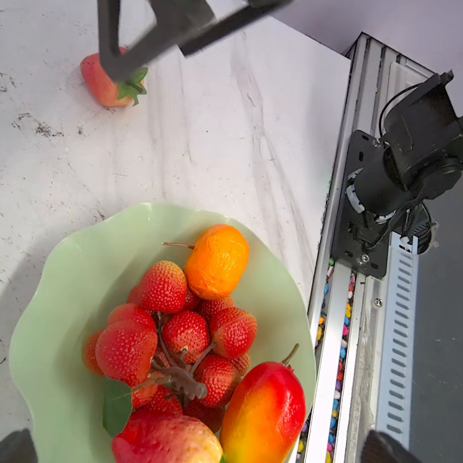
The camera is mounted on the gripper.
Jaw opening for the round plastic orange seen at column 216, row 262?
4.3 cm
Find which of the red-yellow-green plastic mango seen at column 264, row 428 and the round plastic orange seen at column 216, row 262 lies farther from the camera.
the round plastic orange
